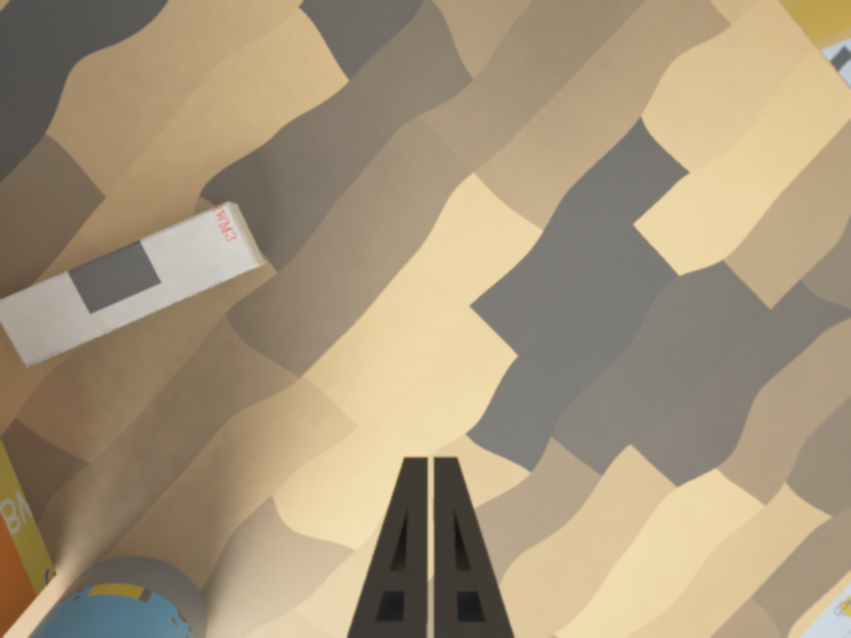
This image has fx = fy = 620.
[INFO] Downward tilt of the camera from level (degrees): 80
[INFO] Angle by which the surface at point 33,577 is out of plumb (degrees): 0
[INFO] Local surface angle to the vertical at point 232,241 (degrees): 90
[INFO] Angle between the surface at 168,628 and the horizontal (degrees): 90
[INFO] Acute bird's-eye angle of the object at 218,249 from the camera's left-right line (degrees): 24
